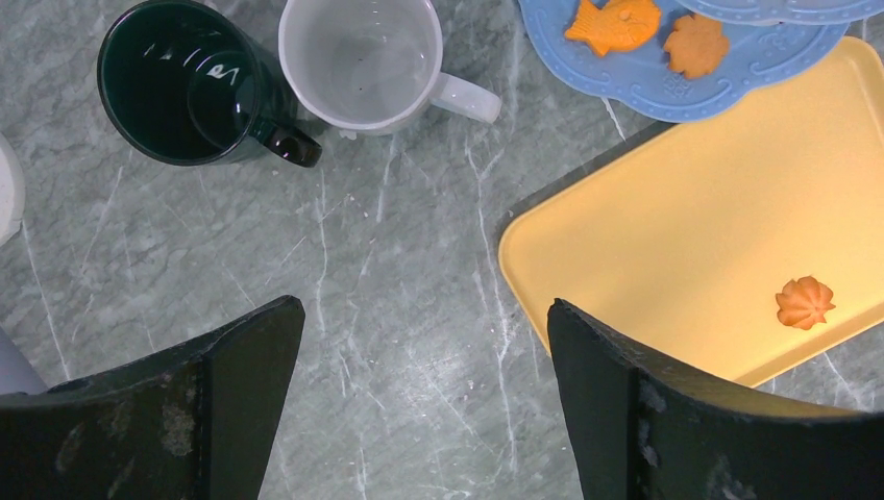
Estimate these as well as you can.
Query: After rotating the image 360 degrees, is the dark green mug at [197, 96] on the right or left of the white mug at [360, 46]?
A. left B. right
Result: A
Query: To list the white mug at [360, 46] after the dark green mug at [197, 96] when naming things across the image from one edge to the other, which edge, left or right, do you begin at?
A. right B. left
Result: B
